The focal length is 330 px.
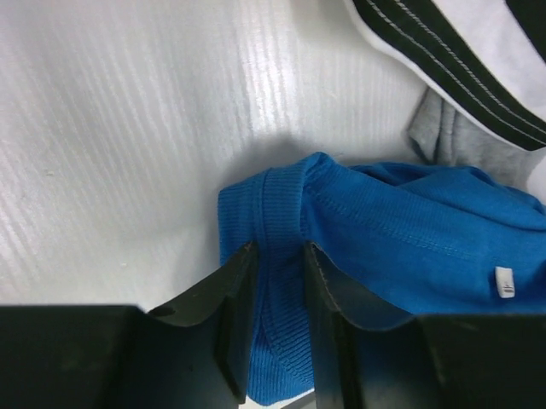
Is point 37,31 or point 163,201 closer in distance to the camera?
point 37,31

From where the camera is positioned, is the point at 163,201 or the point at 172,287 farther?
the point at 172,287

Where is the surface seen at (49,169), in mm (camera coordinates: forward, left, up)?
(124, 86, 14)

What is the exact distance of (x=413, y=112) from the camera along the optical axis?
0.186 metres

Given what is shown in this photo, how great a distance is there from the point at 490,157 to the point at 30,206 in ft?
0.820

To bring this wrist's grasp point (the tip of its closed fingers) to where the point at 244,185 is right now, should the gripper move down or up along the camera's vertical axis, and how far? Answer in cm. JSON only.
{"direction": "up", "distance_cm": 2.8}

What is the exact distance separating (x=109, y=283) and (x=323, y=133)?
0.411ft

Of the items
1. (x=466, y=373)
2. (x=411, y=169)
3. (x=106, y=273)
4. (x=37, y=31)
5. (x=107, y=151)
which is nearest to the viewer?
(x=466, y=373)

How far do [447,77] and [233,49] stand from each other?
0.346 ft

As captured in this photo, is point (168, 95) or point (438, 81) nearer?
point (168, 95)

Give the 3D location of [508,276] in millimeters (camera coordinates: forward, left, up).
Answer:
(175, -122, -38)

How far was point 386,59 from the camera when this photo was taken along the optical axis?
0.165 m

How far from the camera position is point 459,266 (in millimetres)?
165

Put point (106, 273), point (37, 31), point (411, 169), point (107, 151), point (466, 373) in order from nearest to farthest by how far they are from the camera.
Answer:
point (466, 373) → point (37, 31) → point (107, 151) → point (106, 273) → point (411, 169)

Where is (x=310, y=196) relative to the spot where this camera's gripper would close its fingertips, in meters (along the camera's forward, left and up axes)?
(0.007, -0.014, 0.023)

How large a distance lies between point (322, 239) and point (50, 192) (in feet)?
0.378

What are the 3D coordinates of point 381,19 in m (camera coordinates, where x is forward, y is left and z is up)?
(0.118, -0.037, 0.067)

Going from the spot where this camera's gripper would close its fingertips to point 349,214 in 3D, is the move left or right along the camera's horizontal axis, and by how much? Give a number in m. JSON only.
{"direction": "right", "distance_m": 0.033}

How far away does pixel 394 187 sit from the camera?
0.178 meters

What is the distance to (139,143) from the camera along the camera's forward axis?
0.439 ft

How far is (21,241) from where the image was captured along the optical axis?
0.131 meters

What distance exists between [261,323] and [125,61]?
116mm

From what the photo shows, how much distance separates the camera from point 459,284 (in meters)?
0.166

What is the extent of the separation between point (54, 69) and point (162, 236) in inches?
3.06

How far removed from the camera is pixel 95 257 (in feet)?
0.478

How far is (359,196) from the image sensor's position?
158 mm

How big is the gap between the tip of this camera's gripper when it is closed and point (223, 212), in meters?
0.030
